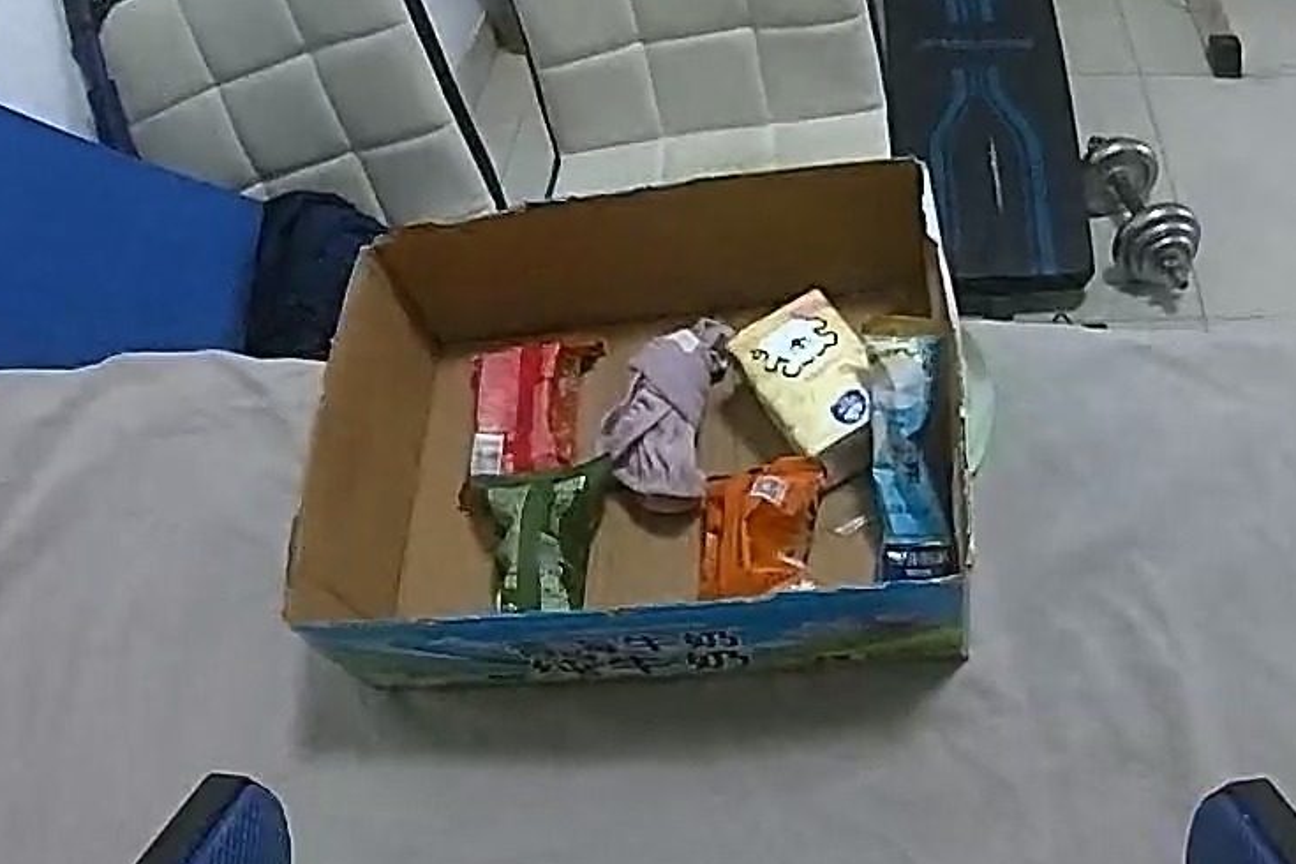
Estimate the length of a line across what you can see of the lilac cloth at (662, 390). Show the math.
Real span: about 9.6 cm
Edges: (644, 500), (672, 331)
Apparent span = sqrt((672 - 644)^2 + (500 - 331)^2) = 171 px
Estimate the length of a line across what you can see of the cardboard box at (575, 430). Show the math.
Real span: about 33.6 cm
Edges: (311, 446), (959, 407)
Apparent span = sqrt((959 - 311)^2 + (446 - 407)^2) = 649 px
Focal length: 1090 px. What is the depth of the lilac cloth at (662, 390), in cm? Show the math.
Depth = focal length * real span / apparent span = 1090 * 9.6 / 171 = 61.2 cm
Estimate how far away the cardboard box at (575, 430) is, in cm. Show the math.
Depth = focal length * real span / apparent span = 1090 * 33.6 / 649 = 56.4 cm
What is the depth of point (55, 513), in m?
0.68
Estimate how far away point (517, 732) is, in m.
0.54
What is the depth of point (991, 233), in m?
1.46
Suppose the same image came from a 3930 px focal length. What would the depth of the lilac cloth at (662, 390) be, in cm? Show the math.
Depth = focal length * real span / apparent span = 3930 * 9.6 / 171 = 220.6 cm
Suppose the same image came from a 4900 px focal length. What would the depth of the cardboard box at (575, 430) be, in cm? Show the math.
Depth = focal length * real span / apparent span = 4900 * 33.6 / 649 = 253.7 cm
